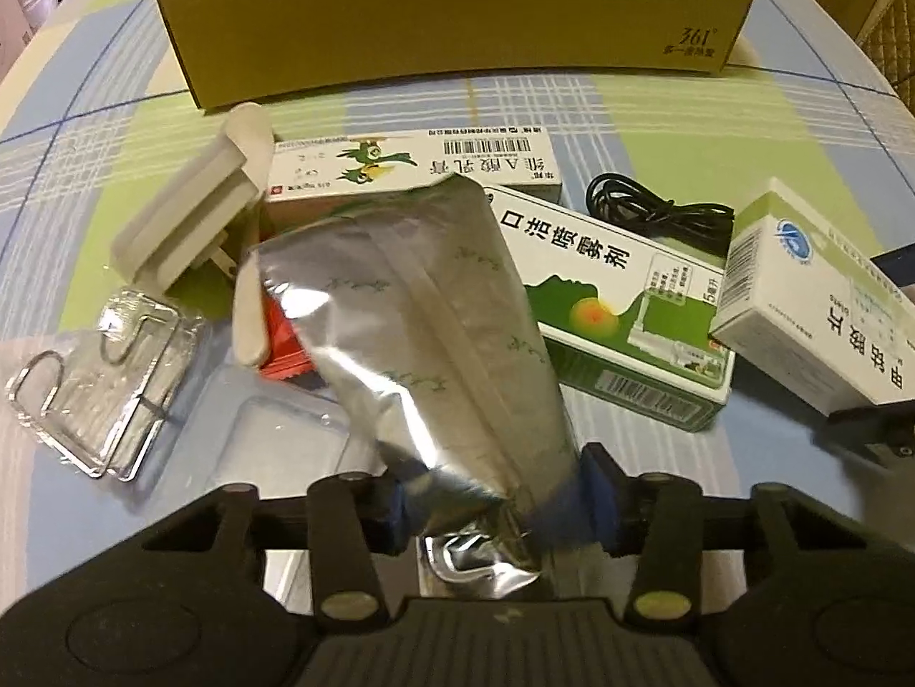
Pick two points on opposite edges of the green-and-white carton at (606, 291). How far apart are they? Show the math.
Actual span ≈ 6.1 cm
Endpoints: (571, 385), (629, 233)
Apparent span = √((629 - 571)² + (385 - 233)²) = 163 px
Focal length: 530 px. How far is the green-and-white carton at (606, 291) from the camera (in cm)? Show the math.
Depth = focal length · actual span / apparent span = 530 · 6.1 / 163 = 19.8 cm
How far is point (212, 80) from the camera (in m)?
0.240
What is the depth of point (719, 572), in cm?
16.1
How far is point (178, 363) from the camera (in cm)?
17.2
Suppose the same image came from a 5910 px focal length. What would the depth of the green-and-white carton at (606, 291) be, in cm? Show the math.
Depth = focal length · actual span / apparent span = 5910 · 6.1 / 163 = 221.2 cm
